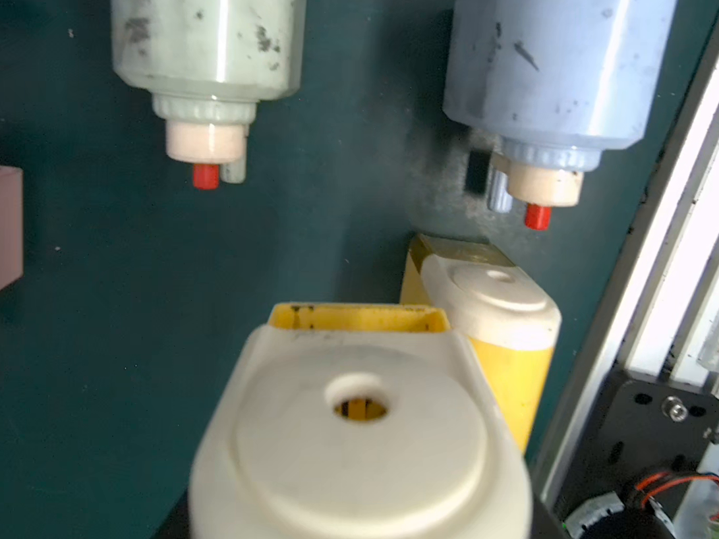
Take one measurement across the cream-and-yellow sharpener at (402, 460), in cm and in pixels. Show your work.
True size ≈ 4.9 cm
Opposite edges: (194, 460), (522, 460)
Apparent size = 522 - 194 = 328 px
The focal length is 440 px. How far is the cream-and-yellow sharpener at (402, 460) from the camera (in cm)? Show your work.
Distance from the camera = focal length · true size / apparent size = 440 · 4.9 / 328 = 6.6 cm
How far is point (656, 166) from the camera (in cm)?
23.9
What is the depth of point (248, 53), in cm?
12.9
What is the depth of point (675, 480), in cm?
25.4
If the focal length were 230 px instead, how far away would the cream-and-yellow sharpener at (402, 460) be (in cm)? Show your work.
Distance from the camera = focal length · true size / apparent size = 230 · 4.9 / 328 = 3.4 cm
